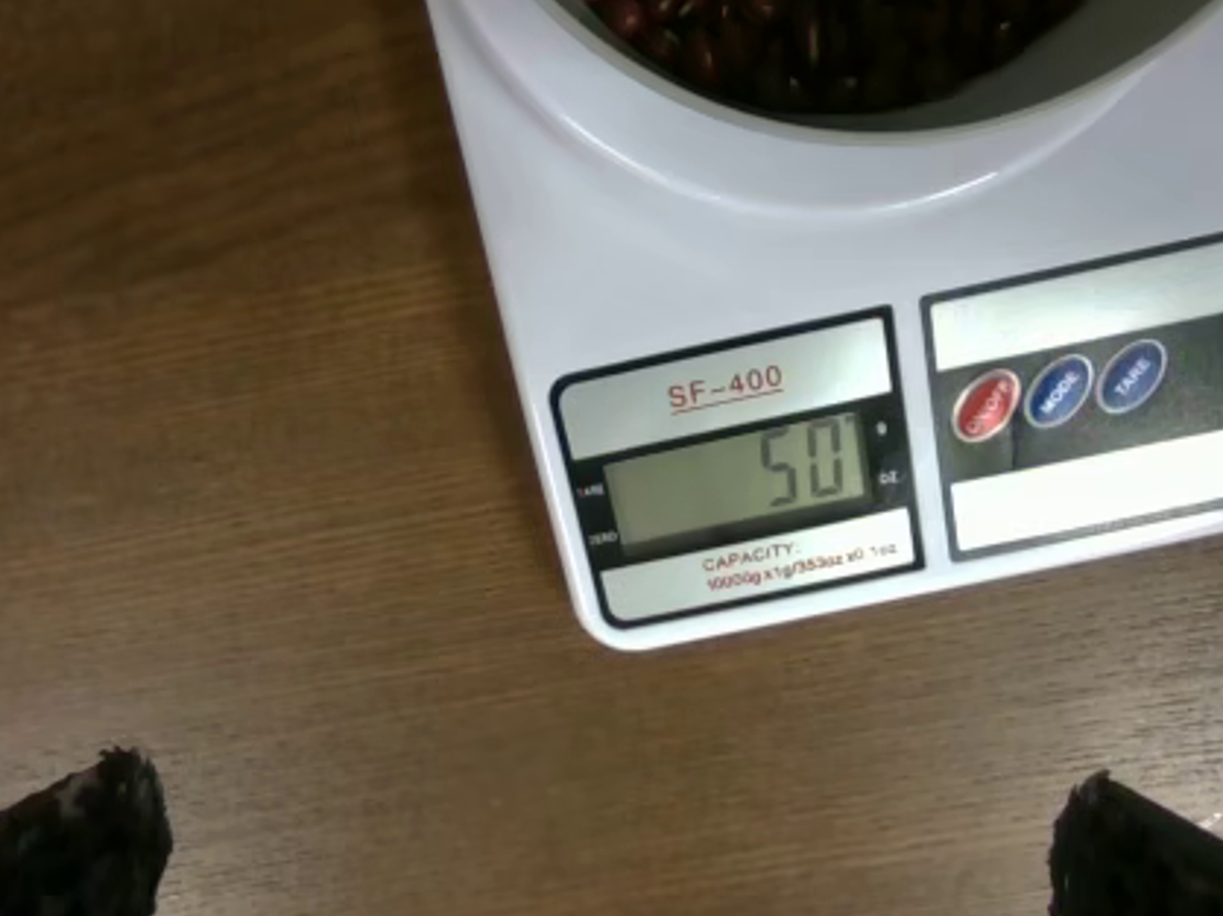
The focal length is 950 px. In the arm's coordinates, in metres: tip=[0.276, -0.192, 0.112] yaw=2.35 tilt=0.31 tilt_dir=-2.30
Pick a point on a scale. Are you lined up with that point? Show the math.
Scale: pixel (908, 338)
Going straight down, the gripper lands at: (634, 575)
Error right in the picture ≈ 0.053 m
Error up in the picture ≈ 0.049 m
Picture right, in the arm's axes = (cos(yaw), sin(yaw)) = (cos(2.35), sin(2.35)) = (-0.703, 0.711)
Picture up, in the arm's axes = (-sin(yaw), cos(yaw)) = (-0.711, -0.703)
Move = error right * picture right + error up * picture up = 0.053 * (-0.703, 0.711) + 0.049 * (-0.711, -0.703) = (-0.072, 0.003) m
Goal = tip + move = (0.276, -0.192) + (-0.072, 0.003) = (0.204, -0.189) m
Distance to move = sqrt((-0.072)^2 + 0.003^2) = 0.072 m
Lined up (within 0.02 m)? 0.072 >= 0.02, so no
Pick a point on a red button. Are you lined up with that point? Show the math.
Red button: pixel (993, 396)
Going straight down, the gripper lands at: (634, 575)
Error right in the picture ≈ 0.071 m
Error up in the picture ≈ 0.038 m
Picture right, in the arm's axes = (cos(yaw), sin(yaw)) = (cos(2.35), sin(2.35)) = (-0.703, 0.711)
Picture up, in the arm's axes = (-sin(yaw), cos(yaw)) = (-0.711, -0.703)
Move = error right * picture right + error up * picture up = 0.071 * (-0.703, 0.711) + 0.038 * (-0.711, -0.703) = (-0.077, 0.024) m
Goal = tip + move = (0.276, -0.192) + (-0.077, 0.024) = (0.199, -0.168) m
Distance to move = sqrt((-0.077)^2 + 0.024^2) = 0.081 m
Lined up (within 0.02 m)? 0.081 >= 0.02, so no
